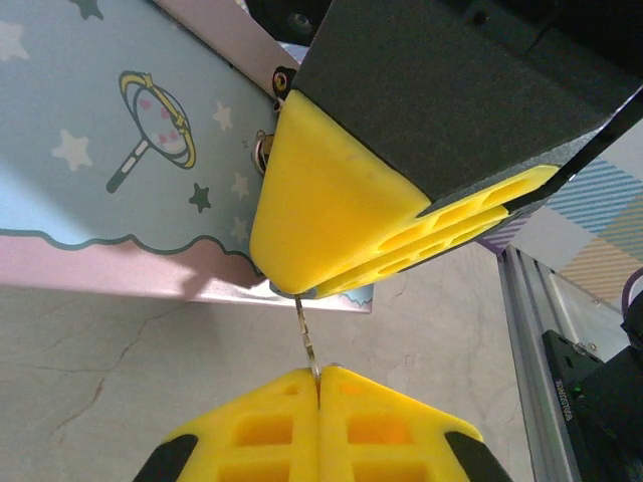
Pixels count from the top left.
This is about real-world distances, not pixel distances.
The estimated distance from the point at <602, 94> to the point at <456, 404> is 25 centimetres.
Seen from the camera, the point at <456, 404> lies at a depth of 27 centimetres.
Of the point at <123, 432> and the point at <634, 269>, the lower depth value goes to the point at <123, 432>.
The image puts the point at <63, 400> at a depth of 16 centimetres.
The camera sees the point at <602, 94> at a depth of 7 centimetres.
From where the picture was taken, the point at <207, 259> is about 11 centimetres away.
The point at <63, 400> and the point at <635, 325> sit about 36 centimetres from each other.
